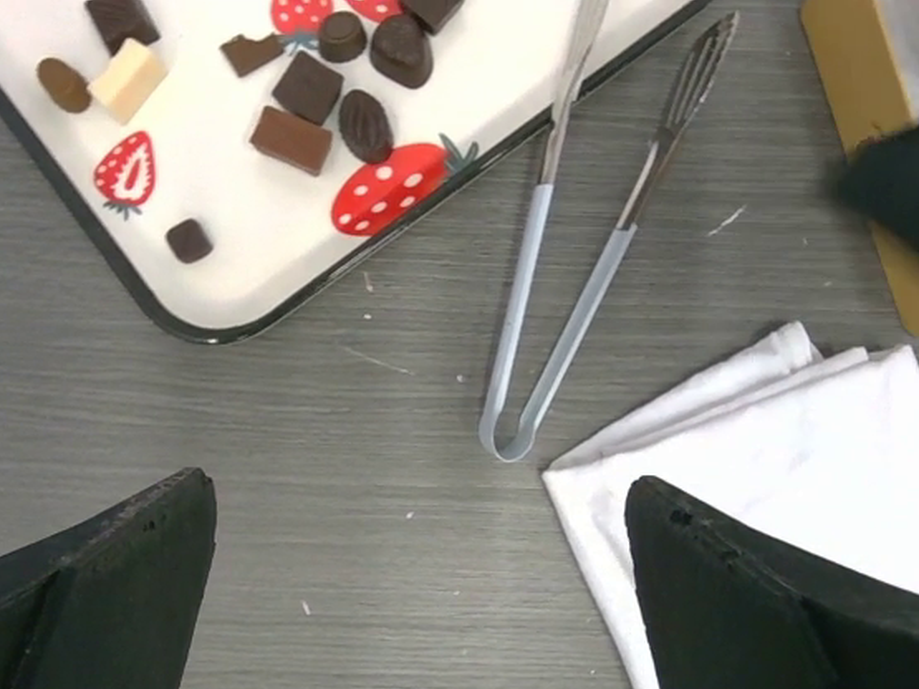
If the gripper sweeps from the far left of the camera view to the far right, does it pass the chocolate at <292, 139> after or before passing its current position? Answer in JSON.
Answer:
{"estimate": "before"}
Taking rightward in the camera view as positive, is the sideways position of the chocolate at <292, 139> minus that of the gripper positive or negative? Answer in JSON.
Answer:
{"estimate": "negative"}
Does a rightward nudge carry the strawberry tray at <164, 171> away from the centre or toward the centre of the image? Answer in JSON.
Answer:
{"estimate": "toward the centre"}
